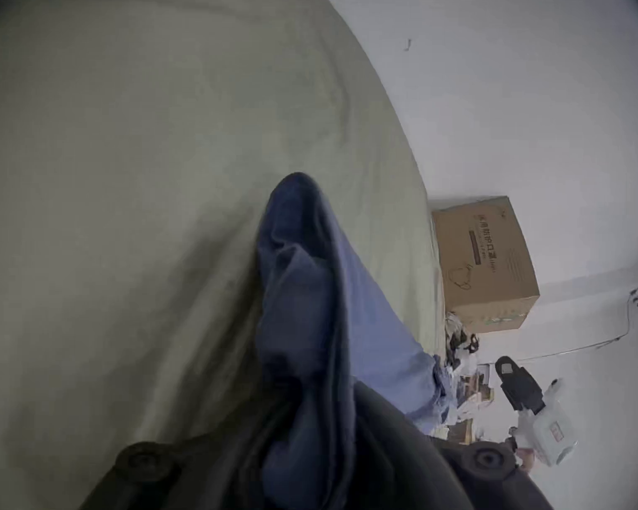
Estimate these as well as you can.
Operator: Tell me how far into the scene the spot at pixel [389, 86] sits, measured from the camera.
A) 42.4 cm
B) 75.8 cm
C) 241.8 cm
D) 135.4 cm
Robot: B
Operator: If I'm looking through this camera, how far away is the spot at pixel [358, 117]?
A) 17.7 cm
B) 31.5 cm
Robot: B
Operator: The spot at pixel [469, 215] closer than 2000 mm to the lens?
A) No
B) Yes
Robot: B
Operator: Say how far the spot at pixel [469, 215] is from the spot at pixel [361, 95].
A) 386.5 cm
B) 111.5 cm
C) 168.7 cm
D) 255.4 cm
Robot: B
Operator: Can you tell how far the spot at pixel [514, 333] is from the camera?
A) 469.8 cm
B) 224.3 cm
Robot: B
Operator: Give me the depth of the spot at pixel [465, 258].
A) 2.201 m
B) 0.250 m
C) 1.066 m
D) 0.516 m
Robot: C
